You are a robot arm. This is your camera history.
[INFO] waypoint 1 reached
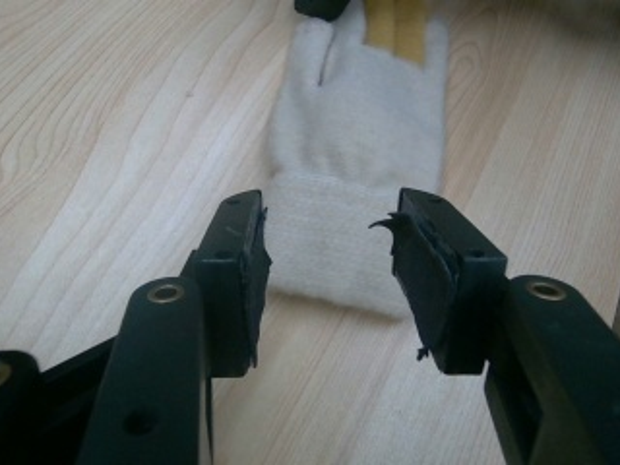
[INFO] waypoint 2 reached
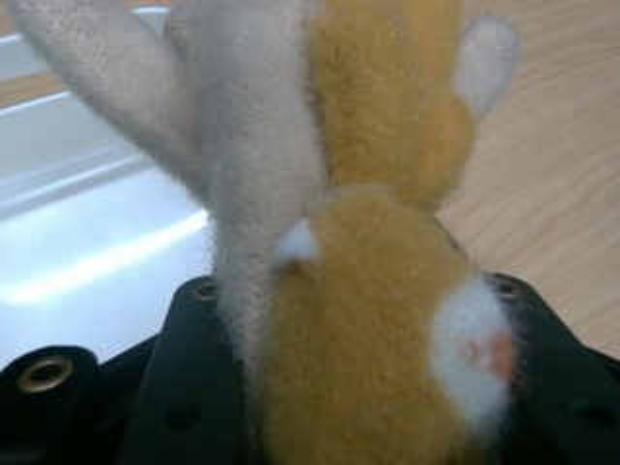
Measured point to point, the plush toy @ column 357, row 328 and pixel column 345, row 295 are 0.5 centimetres apart.
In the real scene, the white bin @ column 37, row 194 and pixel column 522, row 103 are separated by 38.9 centimetres, point to point.
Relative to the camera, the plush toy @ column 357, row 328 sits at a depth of 6.0 centimetres.
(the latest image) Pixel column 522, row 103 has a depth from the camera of 36.3 centimetres.
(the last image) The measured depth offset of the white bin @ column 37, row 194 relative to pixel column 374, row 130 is 20.7 centimetres.
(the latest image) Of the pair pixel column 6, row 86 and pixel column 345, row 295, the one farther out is pixel column 6, row 86.
